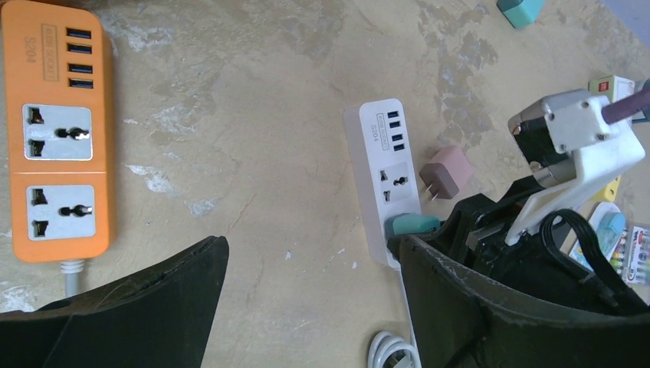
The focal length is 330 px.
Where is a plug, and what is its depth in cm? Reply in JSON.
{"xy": [445, 172], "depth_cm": 34.2}
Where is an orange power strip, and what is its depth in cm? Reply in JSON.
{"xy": [57, 41], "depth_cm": 20.0}
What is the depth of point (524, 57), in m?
0.43
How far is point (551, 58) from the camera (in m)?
0.45
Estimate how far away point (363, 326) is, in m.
0.34
